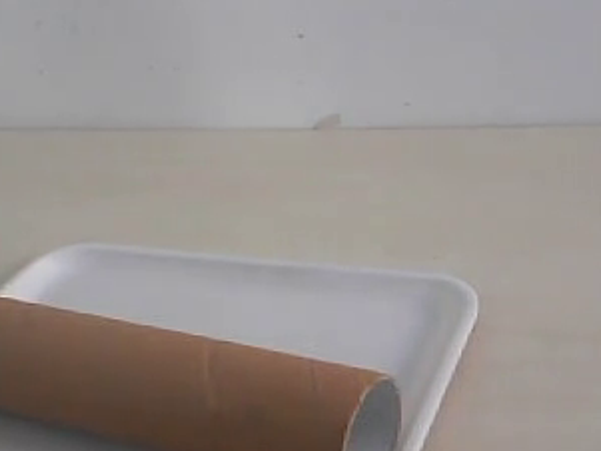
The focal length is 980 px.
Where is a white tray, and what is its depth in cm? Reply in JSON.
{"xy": [406, 324], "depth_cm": 48.9}
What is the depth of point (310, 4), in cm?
66.5
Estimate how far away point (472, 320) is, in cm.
48.2
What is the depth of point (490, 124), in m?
0.68
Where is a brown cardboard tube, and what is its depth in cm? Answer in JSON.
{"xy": [308, 424], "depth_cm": 35.4}
